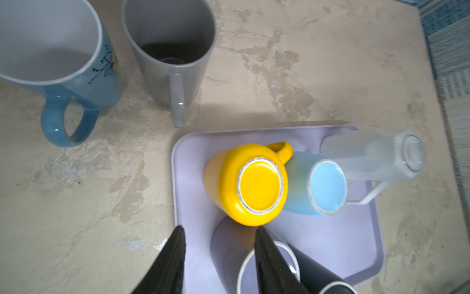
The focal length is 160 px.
1. If the robot picked up the yellow mug @ column 245, row 174, which horizontal direction would it need to carry it to reach the lilac tray @ column 341, row 241?
right
2. Is the lilac tray @ column 341, row 241 farther from the camera than the grey mug @ column 169, row 29? Answer farther if so, closer if not.
farther
3. If the light blue mug @ column 40, row 50 stays put, which way does the lilac tray @ column 341, row 241 go to reach it, right or left?
left
4. To get to the grey mug @ column 169, row 29, must the lilac tray @ column 341, row 241 move right or left in the picture?
left
5. When the lilac tray @ column 341, row 241 is moved to the light blue mug @ column 40, row 50, is the motion up or down in the image?
up
6. Taking the lilac tray @ column 341, row 241 as the reference, is the yellow mug @ column 245, row 174 closer or farther from the camera's point of view?
closer
7. Does pushing the gripper 0.3m ahead make its fingertips overshoot the light blue mug @ column 40, row 50? Write 1 for yes and 0 for no.
1
